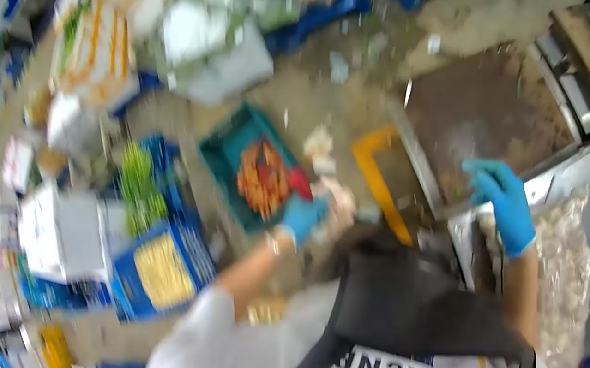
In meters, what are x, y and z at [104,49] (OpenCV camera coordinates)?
(-1.430, -1.001, 1.596)

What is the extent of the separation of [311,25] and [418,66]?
2.314 ft

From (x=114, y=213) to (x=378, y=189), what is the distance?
155.9 centimetres

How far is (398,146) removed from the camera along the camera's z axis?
141.9cm

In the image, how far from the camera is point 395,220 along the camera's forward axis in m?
1.36

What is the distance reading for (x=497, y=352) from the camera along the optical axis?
0.651 ft

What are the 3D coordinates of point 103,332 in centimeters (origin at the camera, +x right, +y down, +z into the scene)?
(-193.4, 146.9, 207.0)

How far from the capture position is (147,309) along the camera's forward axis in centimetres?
146.1

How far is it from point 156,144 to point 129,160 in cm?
23.1

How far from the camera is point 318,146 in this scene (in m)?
1.54

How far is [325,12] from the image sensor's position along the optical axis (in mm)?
1563

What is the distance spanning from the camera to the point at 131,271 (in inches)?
59.08

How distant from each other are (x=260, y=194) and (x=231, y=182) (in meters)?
0.20

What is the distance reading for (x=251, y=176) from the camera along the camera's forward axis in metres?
1.61

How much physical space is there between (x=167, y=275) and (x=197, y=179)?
0.66 metres

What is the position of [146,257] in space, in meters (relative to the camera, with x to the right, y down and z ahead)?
(-0.930, 0.457, 1.561)

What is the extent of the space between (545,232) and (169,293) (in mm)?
1767

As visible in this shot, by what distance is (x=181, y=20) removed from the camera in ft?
3.97
